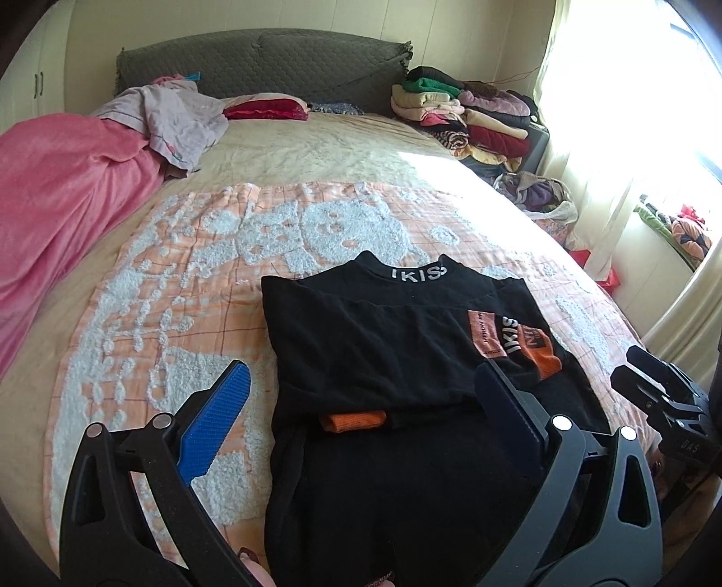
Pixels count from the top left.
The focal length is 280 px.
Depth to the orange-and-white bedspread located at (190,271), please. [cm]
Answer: 33.7
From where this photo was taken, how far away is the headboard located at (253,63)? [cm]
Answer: 127.9
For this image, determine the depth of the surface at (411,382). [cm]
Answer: 24.6
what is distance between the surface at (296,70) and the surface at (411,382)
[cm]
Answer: 196.3
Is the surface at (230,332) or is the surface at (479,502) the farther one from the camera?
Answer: surface at (230,332)
